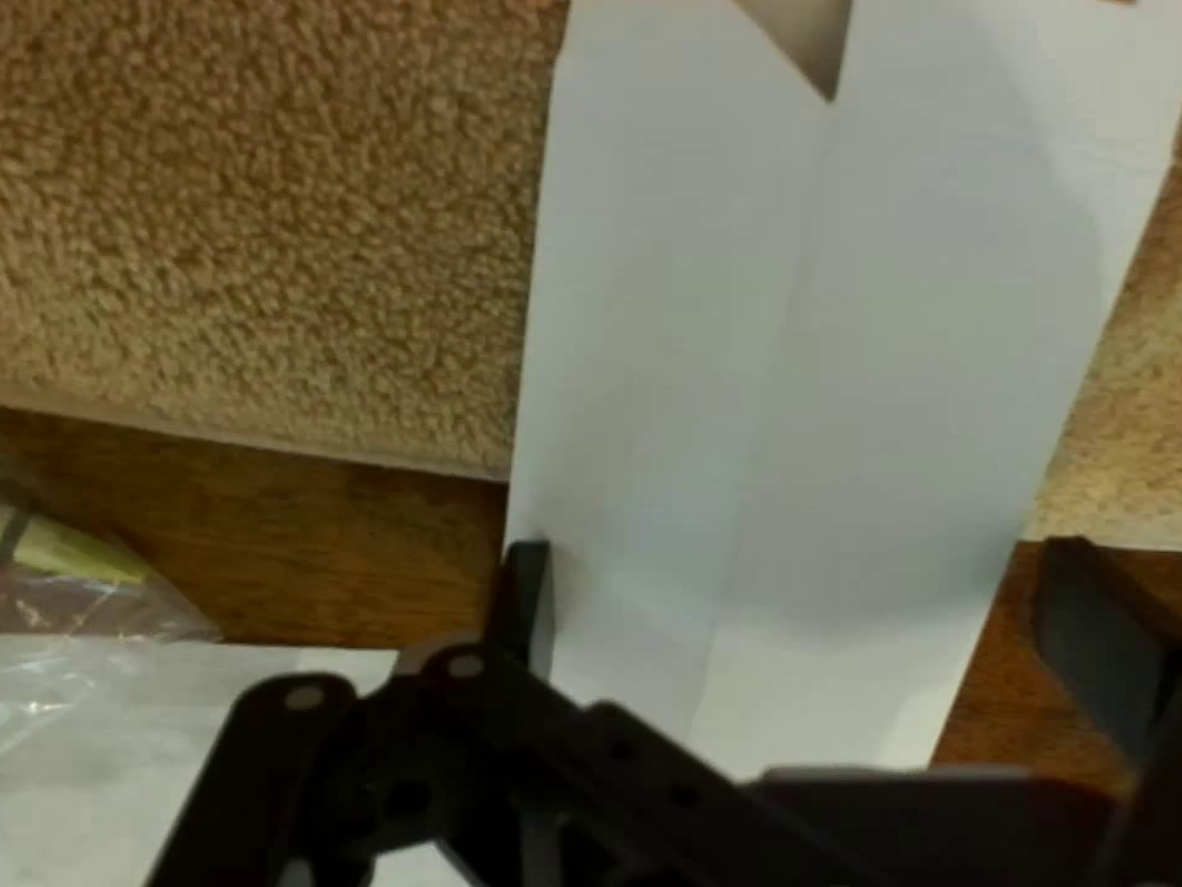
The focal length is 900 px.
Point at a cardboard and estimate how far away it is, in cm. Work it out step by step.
Location: (807, 344)
Edge pixels: (526, 341), (1072, 398)
Apparent size = √((1072 - 526)² + (398 - 341)²) = 549 px
Actual size ≈ 9.9 cm
Depth = focal length · actual size / apparent size = 900 · 9.9 / 549 = 16.2 cm
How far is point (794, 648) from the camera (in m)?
0.18
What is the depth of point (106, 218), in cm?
12.7
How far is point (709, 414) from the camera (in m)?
0.16
